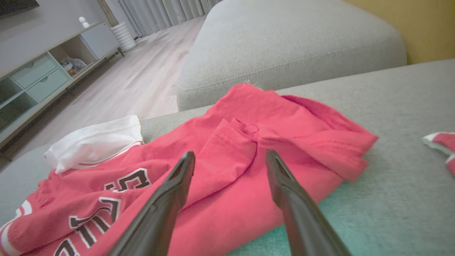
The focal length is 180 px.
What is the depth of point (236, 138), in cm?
15.3
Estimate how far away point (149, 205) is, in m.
0.071
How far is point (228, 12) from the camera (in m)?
0.744
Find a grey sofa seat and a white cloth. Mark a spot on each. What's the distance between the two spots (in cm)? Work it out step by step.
Grey sofa seat: pixel (282, 43), depth ≈ 40.1 cm
White cloth: pixel (100, 141), depth ≈ 22.5 cm
Difference across the image ≈ 36.9 cm
Depth difference = 40.1 − 22.5 = 17.6 cm
Total distance = √(difference across the image² + depth difference²) = √(36.9² + 17.6²) = 40.9 cm
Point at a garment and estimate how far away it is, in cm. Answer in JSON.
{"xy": [218, 225], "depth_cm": 11.8}
